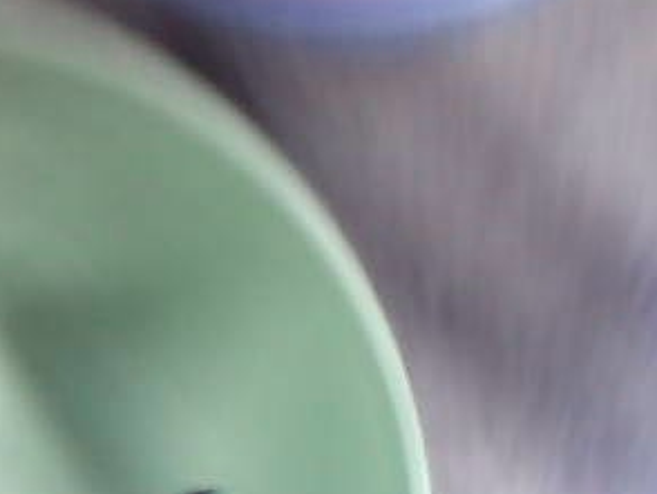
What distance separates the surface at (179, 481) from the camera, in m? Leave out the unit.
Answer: 0.208
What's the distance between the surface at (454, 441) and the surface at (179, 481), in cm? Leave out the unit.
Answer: 5.8
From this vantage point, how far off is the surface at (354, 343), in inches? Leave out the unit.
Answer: 6.4
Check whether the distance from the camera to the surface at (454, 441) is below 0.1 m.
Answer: No.
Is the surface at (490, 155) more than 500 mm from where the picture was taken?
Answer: No.
